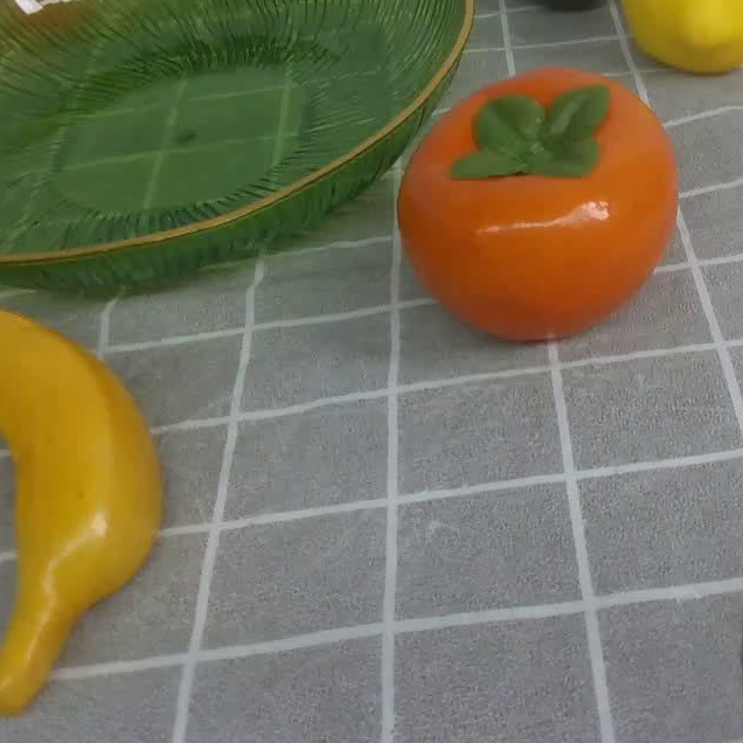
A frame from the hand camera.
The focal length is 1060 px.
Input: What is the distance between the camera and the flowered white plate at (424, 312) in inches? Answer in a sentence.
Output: I can't see the flowered white plate here.
